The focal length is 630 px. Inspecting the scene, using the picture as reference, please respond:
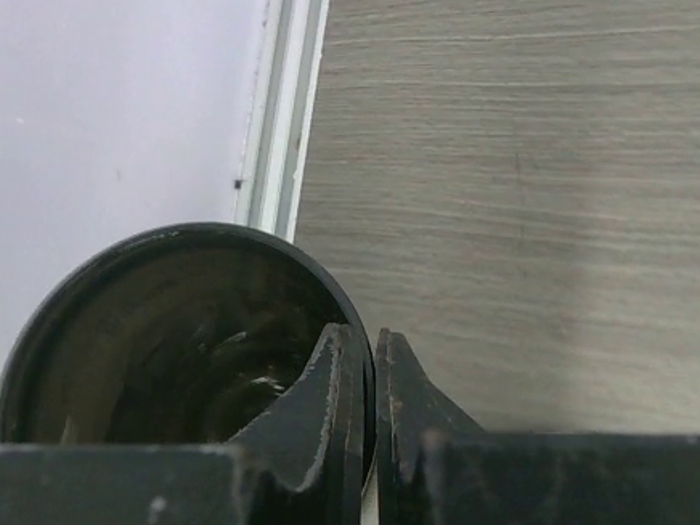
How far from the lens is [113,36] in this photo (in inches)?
12.19

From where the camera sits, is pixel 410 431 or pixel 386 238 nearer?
pixel 410 431

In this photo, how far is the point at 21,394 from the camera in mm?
158

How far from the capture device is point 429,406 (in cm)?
9.7

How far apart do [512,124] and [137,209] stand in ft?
0.650

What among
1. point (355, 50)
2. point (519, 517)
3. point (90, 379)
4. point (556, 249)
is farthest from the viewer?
point (355, 50)

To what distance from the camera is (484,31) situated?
309 mm

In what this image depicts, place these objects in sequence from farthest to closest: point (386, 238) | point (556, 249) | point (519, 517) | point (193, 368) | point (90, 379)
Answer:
point (386, 238) > point (556, 249) > point (193, 368) > point (90, 379) > point (519, 517)

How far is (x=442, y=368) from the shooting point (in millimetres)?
294

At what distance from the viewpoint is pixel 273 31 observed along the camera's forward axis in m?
0.401

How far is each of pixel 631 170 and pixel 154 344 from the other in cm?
21.0

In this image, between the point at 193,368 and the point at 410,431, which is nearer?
the point at 410,431

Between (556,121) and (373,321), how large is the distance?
0.129 meters

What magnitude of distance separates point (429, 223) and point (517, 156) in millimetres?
52

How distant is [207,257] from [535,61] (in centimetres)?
19.9

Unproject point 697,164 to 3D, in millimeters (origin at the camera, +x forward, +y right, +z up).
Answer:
(260, 148, 42)

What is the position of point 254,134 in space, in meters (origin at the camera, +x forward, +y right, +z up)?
(0.407, -0.061, 0.082)

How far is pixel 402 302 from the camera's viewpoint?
0.307m

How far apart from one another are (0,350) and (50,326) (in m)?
0.136

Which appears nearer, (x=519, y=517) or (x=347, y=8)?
(x=519, y=517)

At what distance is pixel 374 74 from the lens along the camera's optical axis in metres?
0.332

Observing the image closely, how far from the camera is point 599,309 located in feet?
0.881

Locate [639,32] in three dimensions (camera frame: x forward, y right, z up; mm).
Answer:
(278, 131, 104)
